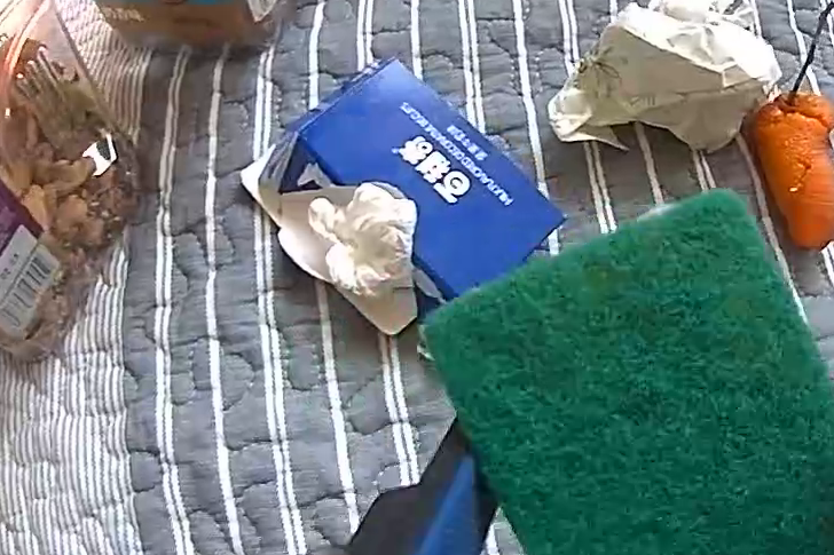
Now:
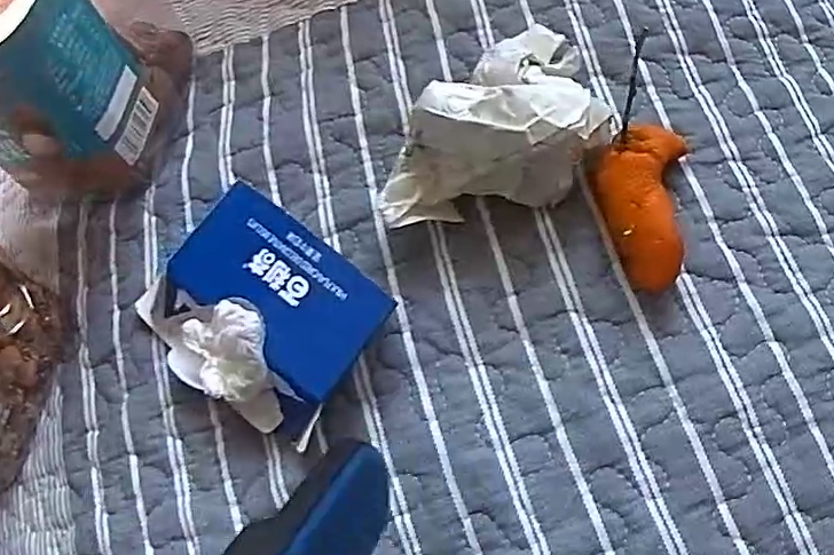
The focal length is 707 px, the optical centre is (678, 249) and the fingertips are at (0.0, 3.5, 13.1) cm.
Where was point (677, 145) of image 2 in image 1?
out of view
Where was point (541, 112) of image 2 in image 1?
[736, 58]
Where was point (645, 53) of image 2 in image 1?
[799, 24]
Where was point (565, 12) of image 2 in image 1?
out of view
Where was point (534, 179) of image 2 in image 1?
[705, 121]
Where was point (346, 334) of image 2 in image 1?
[508, 242]
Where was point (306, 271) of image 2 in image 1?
[467, 168]
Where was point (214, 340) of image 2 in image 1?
[349, 225]
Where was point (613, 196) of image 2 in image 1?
[778, 152]
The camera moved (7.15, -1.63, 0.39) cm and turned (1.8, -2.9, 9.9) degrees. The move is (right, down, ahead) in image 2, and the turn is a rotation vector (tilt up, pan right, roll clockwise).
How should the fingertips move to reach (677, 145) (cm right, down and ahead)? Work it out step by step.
Same point in image 1: out of view, so can't triangulate
Depth ≈ 28.6 cm
Right of the camera = (x - centre x) * depth / focal length = (677 - 678) * 28.6 / 707 = 0.0 cm
Down from the camera = (y - centre y) * depth / focal length = (145 - 249) * 28.6 / 707 = -4.2 cm
From the fingertips = (right, down, depth) - fingertips = (0.0, -4.2, 28.6) - (0.0, 3.5, 13.1) = (0.0, -7.7, 15.5) cm
If I closed now, would that point be between the fingertips? no
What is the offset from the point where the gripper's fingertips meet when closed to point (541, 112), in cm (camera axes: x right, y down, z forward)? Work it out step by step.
Same point in image 1: (736, 58)
Lens distortion: small
Corrected for the turn = (736, 58) rotated by (-1.8, 2.9, -9.9) degrees = (740, 71)
Disparity in x = 740 - 541 = 199 px
Pixels from centre = 740 - 678 = 62 px
Depth = (focal length * move right - pixels from centre * move ahead) / disparity = (707 * 7.15 - 62 * 0.39) / 199 = (5055.05 - 24.18) / 199 = 5030.87 / 199 = 25.3 cm
Right of the camera ≈ -5.1 cm
Down from the camera ≈ -5.0 cm
From the fingertips = (right, down, depth) - fingertips = (-5.1, -5.0, 25.3) - (0.0, 3.5, 13.1) = (-5.1, -8.5, 12.2) cm
If I closed now, would that point be between the fingertips? no
